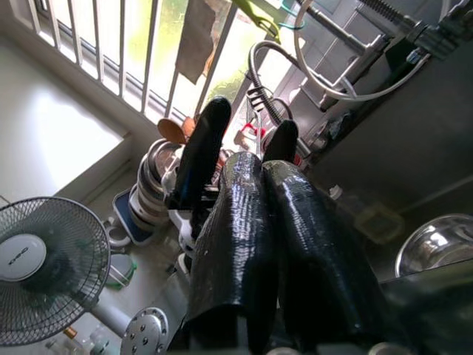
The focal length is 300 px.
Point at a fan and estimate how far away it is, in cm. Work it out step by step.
Position in the image: (44, 277)
Edge pixels: (51, 197), (64, 328)
Size in the image = √((64 − 51)² + (328 − 197)²) = 132 px
True size ≈ 34.3 cm
Depth = focal length × true size / size in the image = 300 × 34.3 / 132 = 78.0 cm
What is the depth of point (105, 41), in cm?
103.9
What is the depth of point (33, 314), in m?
0.745
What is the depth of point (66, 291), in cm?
79.3
